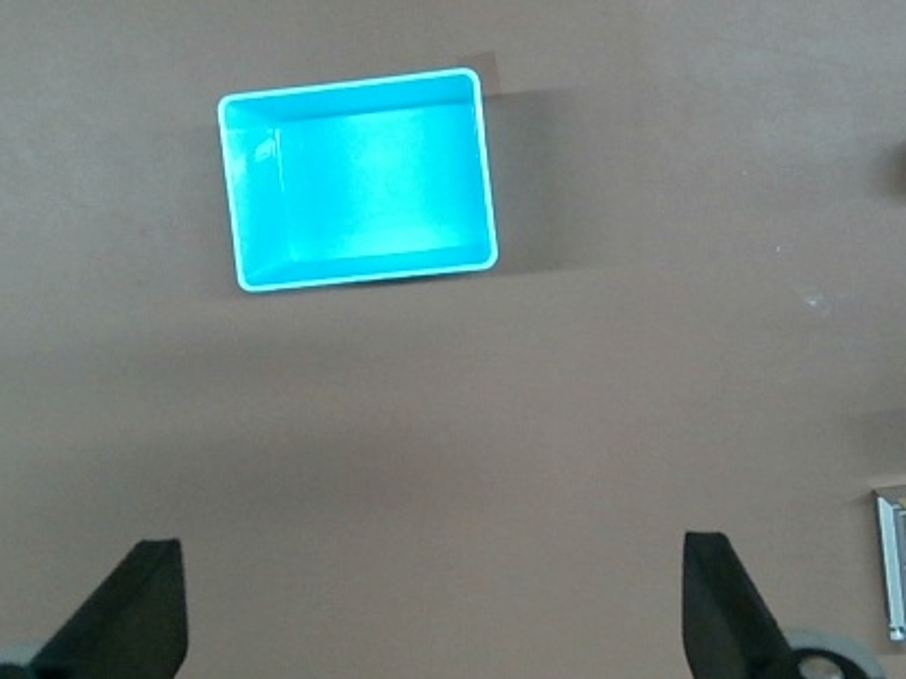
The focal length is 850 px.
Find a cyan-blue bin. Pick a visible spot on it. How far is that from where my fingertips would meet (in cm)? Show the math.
Where the fingertips would meet: at (438, 556), depth ≈ 16.4 cm
Cyan-blue bin: at (356, 177), depth ≈ 52.9 cm
Forward = object depth - fingertip depth = 52.9 - 16.4 = 36.5 cm
Right of the fingertips ≈ -7.4 cm
Down from the fingertips ≈ -9.9 cm
Straight-line distance = sqrt(forward^2 + right^2 + down^2) = sqrt(36.5^2 + (-7.4)^2 + (-9.9)^2) = 38.5 cm
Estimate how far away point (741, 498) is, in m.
0.526
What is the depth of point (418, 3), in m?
0.521
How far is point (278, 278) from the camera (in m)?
0.480
